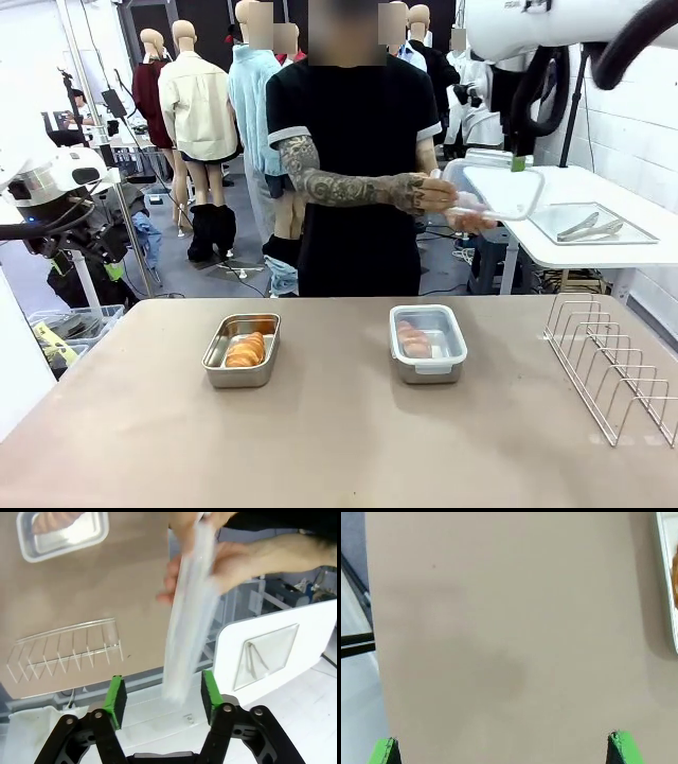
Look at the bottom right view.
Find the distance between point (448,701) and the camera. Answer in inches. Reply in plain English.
From the viewpoint of this photo, point (448,701) is 16.2 in away.
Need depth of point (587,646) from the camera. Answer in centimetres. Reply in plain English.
The z-distance from the camera to point (587,646) is 39.6 cm.
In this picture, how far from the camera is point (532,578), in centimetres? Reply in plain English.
The camera is separated from point (532,578) by 39.4 cm.
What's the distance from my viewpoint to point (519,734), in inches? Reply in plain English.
From the viewpoint of this photo, point (519,734) is 16.1 in away.
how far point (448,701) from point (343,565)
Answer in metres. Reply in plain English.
The 3D distance between point (448,701) and point (343,565) comes to 1.124 m.
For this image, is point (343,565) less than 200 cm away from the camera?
yes
